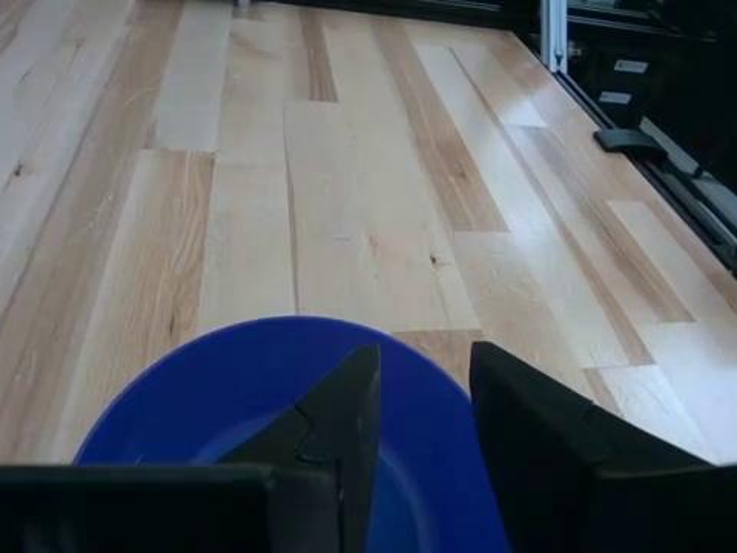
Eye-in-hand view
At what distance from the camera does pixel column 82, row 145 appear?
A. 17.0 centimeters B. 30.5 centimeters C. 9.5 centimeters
B
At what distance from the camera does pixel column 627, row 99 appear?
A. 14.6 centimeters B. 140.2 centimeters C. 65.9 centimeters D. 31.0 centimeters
C
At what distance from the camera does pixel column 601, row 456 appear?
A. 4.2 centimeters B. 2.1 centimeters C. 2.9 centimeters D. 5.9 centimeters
D
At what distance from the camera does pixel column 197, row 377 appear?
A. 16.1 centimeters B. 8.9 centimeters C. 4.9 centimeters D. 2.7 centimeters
A
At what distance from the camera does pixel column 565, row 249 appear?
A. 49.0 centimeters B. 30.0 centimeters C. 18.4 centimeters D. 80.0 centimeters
B
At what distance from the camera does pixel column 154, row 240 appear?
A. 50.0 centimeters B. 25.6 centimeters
B
